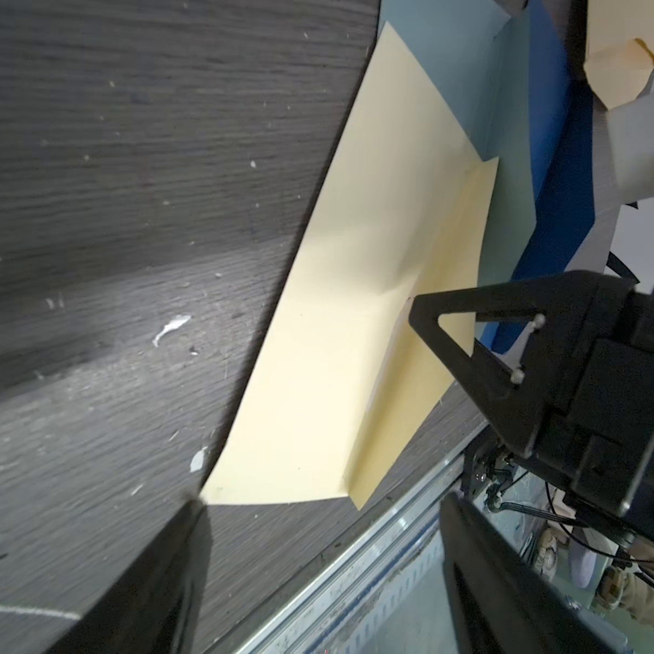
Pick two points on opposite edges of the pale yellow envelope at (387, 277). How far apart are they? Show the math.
Actual span ~ 21.7 cm
Opposite edges: (301, 500), (452, 114)
Span in the image = sqrt((452 - 301)**2 + (500 - 114)**2) = 414 px
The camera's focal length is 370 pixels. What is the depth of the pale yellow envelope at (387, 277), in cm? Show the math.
Depth = focal length * actual span / span in the image = 370 * 21.7 / 414 = 19.4 cm
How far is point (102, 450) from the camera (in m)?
0.129
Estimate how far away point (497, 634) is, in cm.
7.1
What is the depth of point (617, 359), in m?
0.113
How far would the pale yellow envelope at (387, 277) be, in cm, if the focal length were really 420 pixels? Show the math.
Depth = focal length * actual span / span in the image = 420 * 21.7 / 414 = 22.0 cm
